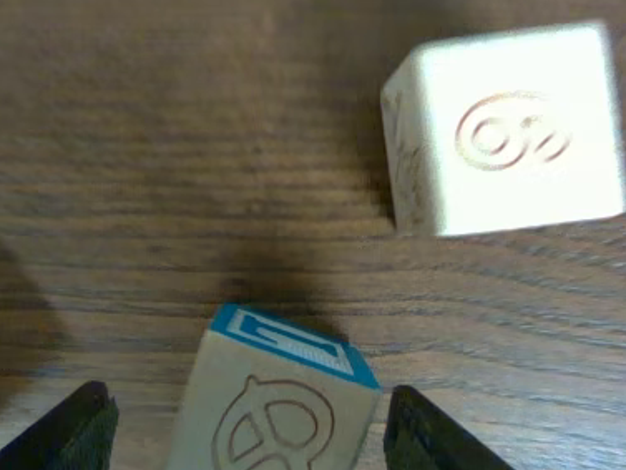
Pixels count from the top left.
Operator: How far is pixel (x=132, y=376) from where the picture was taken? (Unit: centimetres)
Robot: Approx. 11.7 cm.
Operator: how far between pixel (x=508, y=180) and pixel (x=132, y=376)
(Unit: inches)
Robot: Approx. 3.4 in.
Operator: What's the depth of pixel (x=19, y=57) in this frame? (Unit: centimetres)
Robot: Approx. 11.4 cm.
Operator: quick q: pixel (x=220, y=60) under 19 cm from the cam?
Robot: Yes.
